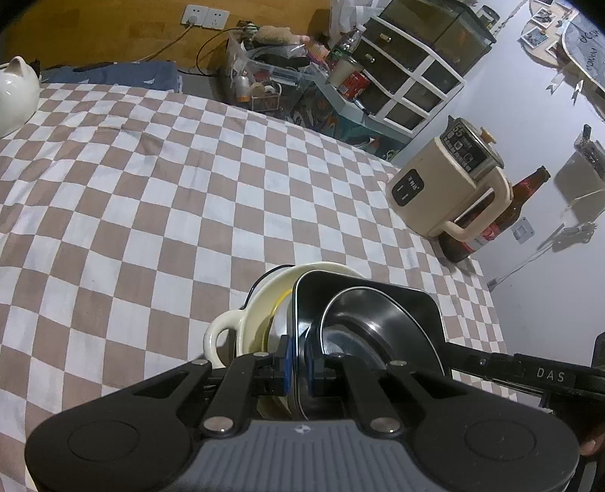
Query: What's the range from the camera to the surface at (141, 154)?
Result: around 30.0 cm
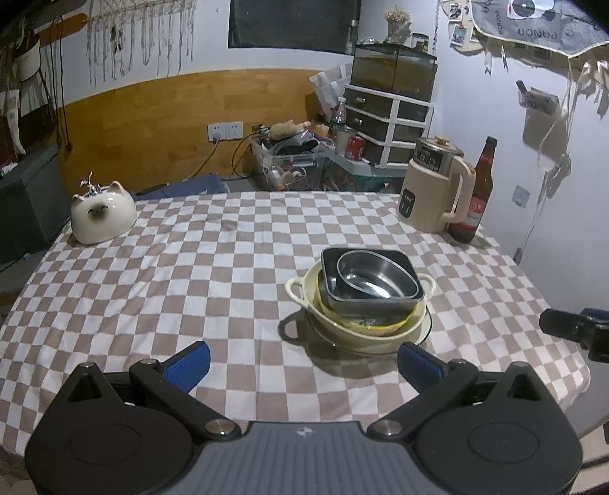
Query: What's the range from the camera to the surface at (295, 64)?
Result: around 108.4 cm
